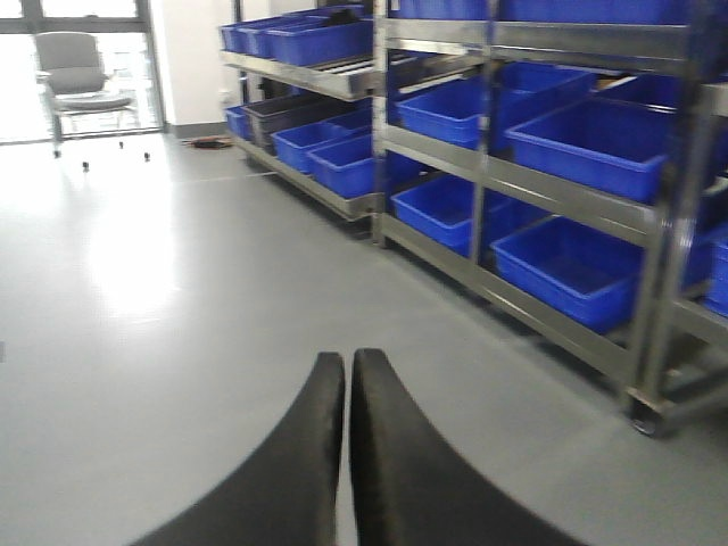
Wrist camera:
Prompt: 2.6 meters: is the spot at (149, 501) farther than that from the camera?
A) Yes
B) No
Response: B

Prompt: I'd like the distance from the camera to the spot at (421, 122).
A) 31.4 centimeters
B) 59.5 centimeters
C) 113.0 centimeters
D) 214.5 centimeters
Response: D

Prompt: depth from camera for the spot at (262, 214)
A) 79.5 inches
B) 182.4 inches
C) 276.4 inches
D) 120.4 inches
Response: D

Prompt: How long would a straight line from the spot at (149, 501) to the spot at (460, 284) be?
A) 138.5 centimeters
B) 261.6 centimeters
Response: A

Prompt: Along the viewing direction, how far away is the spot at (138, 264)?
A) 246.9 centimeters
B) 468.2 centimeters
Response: A

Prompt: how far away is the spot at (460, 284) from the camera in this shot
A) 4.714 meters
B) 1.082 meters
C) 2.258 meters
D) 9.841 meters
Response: C

